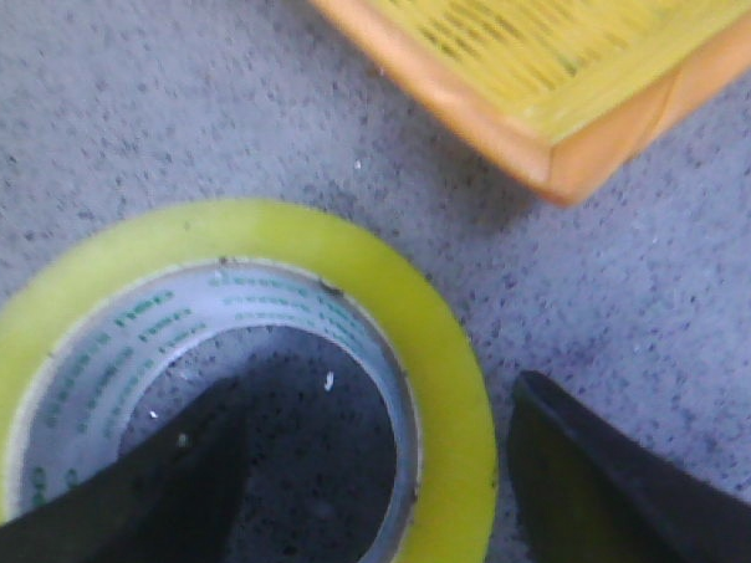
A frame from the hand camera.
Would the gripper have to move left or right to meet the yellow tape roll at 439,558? right
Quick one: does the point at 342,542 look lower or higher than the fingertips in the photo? lower
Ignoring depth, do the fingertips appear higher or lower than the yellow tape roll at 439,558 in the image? higher
